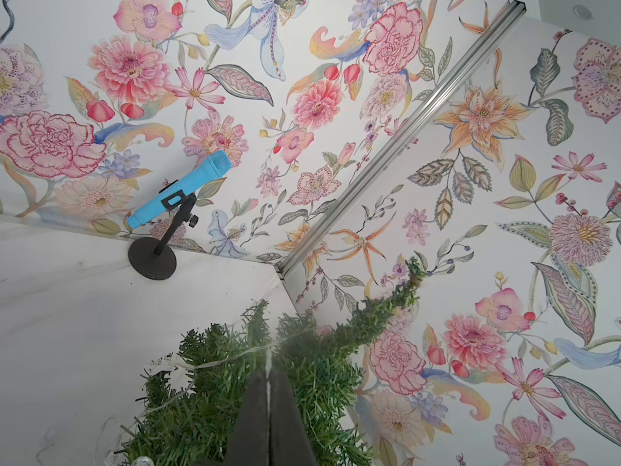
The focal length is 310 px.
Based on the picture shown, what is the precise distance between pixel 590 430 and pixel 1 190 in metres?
1.135

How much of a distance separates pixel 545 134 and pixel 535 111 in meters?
0.059

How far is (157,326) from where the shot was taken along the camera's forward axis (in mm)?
577

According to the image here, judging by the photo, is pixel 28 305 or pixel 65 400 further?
pixel 28 305

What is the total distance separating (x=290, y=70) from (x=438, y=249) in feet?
1.818

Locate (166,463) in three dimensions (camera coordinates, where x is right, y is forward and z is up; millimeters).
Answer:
(-116, 242, -171)

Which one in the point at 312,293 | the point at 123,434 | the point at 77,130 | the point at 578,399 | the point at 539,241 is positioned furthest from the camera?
the point at 312,293

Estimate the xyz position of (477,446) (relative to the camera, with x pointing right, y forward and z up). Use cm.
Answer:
(34.5, 73.6, -42.1)

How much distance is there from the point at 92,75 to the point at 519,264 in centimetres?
90.7

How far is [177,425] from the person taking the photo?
0.843ft

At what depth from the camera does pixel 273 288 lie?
0.958m

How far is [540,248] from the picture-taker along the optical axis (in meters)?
0.730

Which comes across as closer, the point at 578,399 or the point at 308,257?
the point at 578,399

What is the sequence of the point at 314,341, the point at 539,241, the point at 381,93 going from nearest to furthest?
the point at 314,341 < the point at 539,241 < the point at 381,93

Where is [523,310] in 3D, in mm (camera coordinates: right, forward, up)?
(441, 729, -151)

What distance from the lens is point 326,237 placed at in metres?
1.055

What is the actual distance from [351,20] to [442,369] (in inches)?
29.81

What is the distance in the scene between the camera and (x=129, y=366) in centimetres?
49.2

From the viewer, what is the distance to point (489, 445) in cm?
72.4

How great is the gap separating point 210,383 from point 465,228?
729mm

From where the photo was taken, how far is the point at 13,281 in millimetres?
437

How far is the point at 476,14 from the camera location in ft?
2.576

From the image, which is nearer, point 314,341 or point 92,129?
point 314,341
